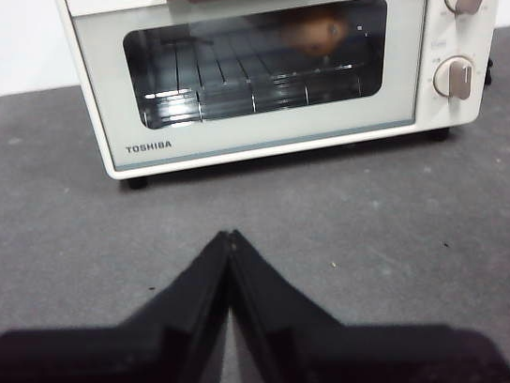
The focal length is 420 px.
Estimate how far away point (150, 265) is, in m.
0.331
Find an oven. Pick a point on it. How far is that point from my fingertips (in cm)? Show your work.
Where the fingertips would meet: at (231, 260), depth ≈ 12.3 cm
Oven: at (248, 139), depth ≈ 40.1 cm
Ahead = object depth − fingertip depth = 40.1 − 12.3 = 27.8 cm
Right of the fingertips ≈ 1.9 cm
Down from the fingertips ≈ -4.7 cm
Straight-line distance = √(ahead² + right² + down²) = √(27.8² + 1.9² + (-4.7)²) = 28.3 cm
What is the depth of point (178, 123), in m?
0.386
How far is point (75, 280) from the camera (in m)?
0.327
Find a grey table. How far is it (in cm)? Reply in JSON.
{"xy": [34, 214], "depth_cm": 41.3}
